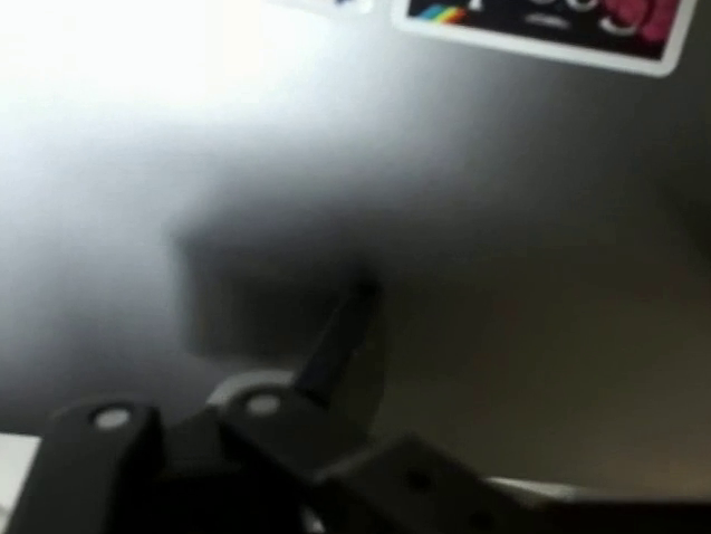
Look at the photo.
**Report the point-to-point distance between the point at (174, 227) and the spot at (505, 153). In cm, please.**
About 6.3 centimetres apart.

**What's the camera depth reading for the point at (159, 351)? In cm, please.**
Maybe 17.0 centimetres.

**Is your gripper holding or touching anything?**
Nothing clearly visible in its grip; contact is hard to judge

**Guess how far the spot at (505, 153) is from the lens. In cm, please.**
Estimated at 14.7 centimetres.

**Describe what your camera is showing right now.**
The view is a blurry close-up of a smooth grey surface, with a bright glare at the upper left and a dark shadow near the middle. A dark, white-bordered sticker or card is partly visible at the top edge. Black mechanical parts, probably your gripper, fill much of the bottom edge.

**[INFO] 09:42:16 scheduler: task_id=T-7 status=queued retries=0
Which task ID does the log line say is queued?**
T-7

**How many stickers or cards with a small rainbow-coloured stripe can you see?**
One

